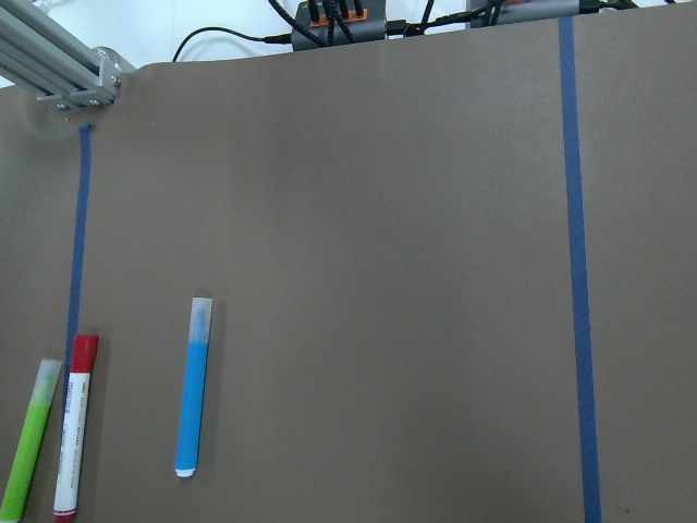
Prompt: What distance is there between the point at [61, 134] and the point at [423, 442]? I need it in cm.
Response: 40.9 cm.

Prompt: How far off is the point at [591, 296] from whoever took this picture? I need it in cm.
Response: 34.1 cm.

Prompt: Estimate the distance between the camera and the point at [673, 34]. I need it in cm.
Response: 35.5 cm.

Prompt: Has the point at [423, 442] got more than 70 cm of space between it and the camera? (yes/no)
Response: No.

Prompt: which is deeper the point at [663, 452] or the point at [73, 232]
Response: The point at [73, 232].

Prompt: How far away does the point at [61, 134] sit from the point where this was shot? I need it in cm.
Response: 45.5 cm.

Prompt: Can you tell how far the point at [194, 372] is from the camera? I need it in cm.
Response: 38.2 cm.

